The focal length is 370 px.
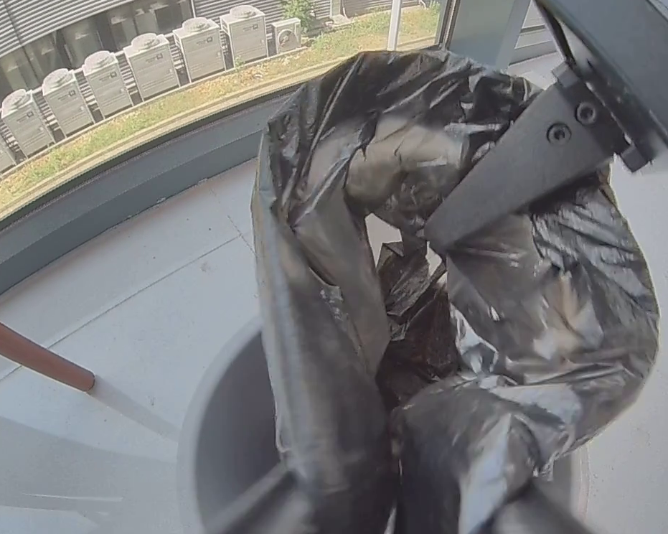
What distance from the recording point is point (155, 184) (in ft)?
1.871

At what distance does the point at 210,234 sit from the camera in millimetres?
564

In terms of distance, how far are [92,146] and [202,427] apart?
56.6cm

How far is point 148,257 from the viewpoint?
0.544 m

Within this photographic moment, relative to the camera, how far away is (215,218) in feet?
1.909

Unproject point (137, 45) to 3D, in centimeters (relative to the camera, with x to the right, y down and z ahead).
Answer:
(-31.1, -33.1, 49.2)

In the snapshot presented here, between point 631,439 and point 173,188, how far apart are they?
77.8 centimetres

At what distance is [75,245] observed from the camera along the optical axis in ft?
1.790

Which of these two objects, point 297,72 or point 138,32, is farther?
point 297,72

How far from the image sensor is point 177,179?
23.18 inches

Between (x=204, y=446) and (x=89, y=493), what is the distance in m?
0.329

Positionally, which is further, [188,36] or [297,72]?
[297,72]

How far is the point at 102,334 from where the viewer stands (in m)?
0.476

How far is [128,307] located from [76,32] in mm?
397

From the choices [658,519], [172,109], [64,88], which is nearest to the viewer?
[658,519]

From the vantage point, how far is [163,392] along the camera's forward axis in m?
0.436

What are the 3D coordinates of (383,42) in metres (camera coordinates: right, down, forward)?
(0.097, -0.491, 0.732)

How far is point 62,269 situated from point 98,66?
313 mm

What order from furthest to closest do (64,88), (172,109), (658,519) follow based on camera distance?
(172,109) > (64,88) > (658,519)

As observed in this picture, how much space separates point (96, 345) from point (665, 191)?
1.110 m

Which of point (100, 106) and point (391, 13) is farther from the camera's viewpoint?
point (391, 13)

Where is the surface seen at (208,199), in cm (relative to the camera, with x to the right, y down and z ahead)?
(-20.8, -10.8, 60.2)

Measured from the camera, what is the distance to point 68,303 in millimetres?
501
